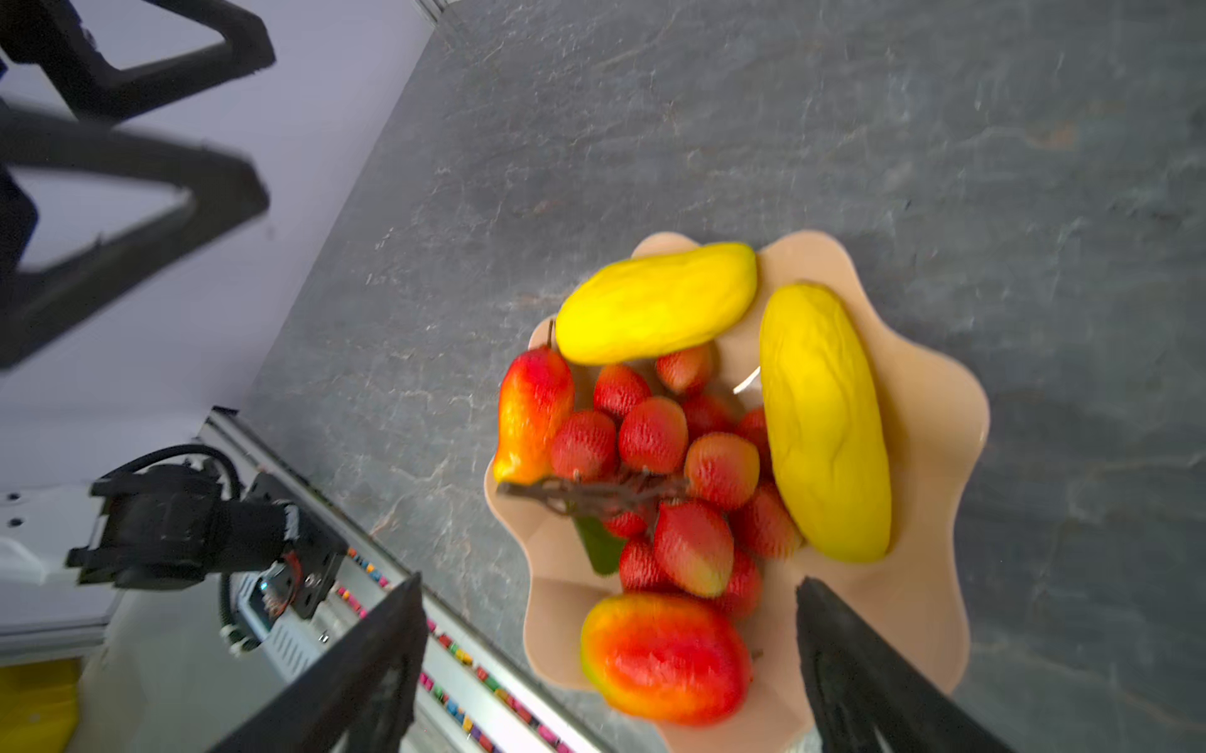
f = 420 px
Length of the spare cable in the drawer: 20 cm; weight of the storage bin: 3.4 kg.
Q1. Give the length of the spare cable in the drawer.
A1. 20 cm

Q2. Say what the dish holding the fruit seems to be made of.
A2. It seems to be made of glossy ceramic or plastic.

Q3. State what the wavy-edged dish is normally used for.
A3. Holding or serving food

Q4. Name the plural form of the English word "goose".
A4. Geese

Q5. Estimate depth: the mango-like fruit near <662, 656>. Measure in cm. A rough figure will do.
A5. 18

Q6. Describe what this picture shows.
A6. A wavy-edged, pale dish of red and yellow fruit sits on a grey marbled surface, with dark gripper parts at the edges and some black equipment with a cable off to the left.

